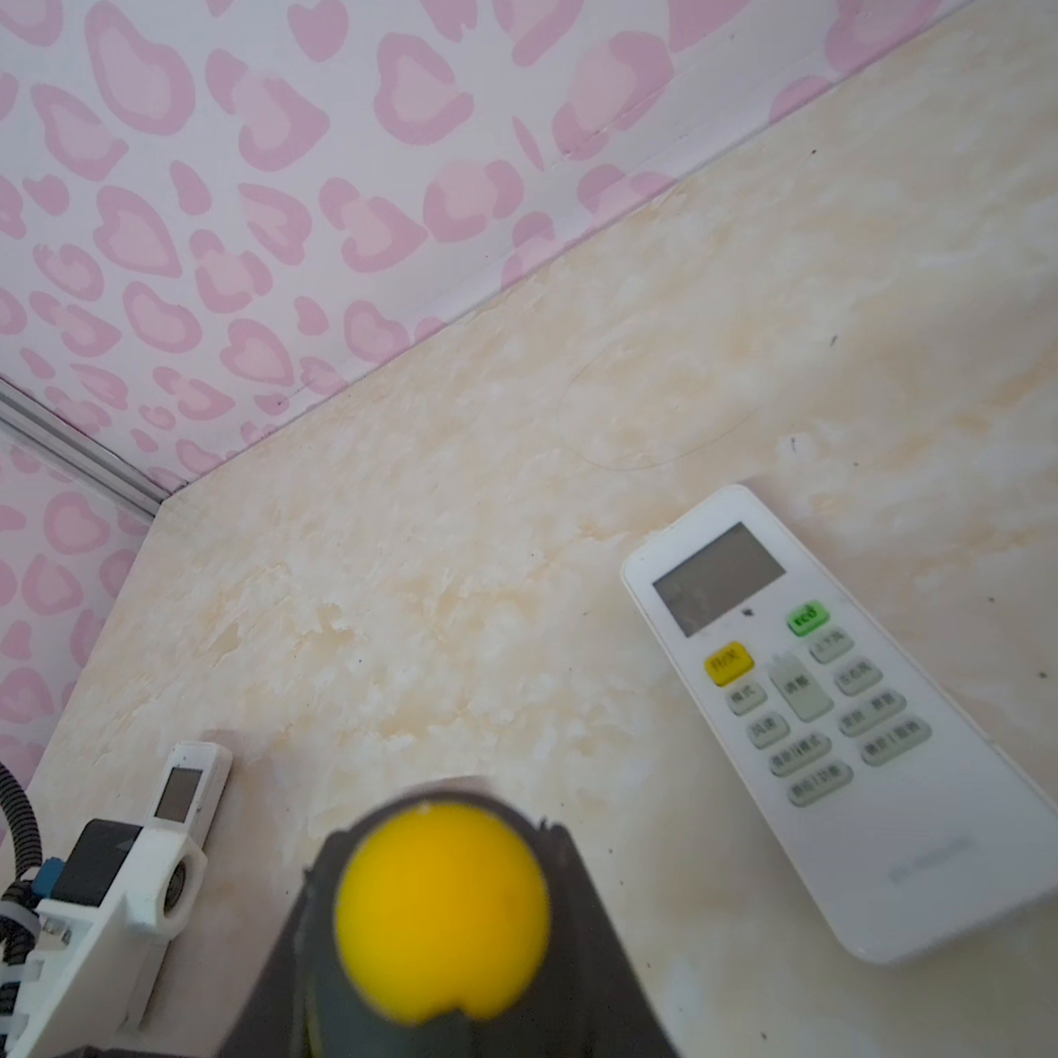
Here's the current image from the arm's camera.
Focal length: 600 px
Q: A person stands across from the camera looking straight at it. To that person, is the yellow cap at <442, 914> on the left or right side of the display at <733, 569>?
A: Right.
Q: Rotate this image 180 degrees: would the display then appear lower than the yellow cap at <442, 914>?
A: Yes.
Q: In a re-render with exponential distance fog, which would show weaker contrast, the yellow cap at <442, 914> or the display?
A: The display.
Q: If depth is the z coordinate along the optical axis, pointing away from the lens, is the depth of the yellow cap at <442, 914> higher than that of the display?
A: No.
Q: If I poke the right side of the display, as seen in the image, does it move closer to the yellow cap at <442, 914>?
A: Yes.
